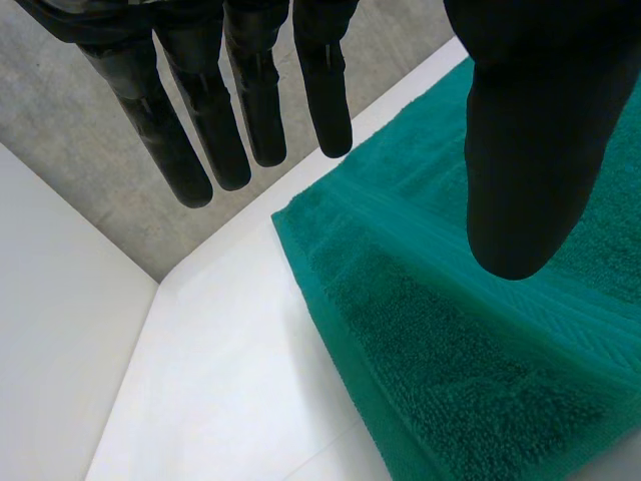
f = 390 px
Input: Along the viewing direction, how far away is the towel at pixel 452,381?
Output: 15.2 cm.
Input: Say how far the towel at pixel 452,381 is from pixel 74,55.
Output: 65.6 cm.
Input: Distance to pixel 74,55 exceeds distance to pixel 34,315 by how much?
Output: 15.6 cm.
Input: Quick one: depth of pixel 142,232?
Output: 66.1 cm.
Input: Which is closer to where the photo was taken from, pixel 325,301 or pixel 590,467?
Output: Pixel 590,467.
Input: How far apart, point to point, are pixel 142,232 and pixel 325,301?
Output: 50.7 cm.
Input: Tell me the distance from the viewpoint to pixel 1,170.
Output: 52.2 cm.
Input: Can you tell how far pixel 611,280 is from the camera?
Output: 14.5 cm.
